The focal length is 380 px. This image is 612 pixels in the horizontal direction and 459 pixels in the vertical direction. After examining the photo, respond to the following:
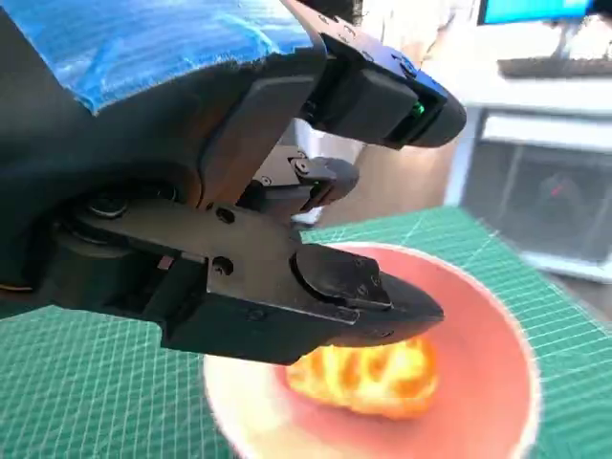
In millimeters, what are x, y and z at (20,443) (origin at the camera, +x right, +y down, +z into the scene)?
(-214, 159, 280)

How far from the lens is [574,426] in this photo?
0.269m

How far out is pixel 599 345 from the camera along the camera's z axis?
1.065 feet

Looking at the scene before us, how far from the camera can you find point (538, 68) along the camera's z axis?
928 mm

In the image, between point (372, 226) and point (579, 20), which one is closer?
point (372, 226)

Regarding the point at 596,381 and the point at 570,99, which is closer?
the point at 596,381

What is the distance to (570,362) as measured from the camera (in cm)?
31.1

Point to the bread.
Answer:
[368, 378]

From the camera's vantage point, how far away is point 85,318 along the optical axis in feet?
1.254

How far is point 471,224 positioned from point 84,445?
47.5 cm

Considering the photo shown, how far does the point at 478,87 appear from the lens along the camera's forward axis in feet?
3.072

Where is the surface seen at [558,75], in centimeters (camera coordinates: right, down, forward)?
(60.8, -37.6, 88.8)

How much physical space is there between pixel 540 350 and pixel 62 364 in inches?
16.73

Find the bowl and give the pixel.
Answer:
(489, 383)

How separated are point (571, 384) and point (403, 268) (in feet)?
0.524

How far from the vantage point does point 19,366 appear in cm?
33.6

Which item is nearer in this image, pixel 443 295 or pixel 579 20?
pixel 443 295

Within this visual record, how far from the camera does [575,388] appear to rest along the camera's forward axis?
0.292m

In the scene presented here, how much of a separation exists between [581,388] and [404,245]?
0.223 metres
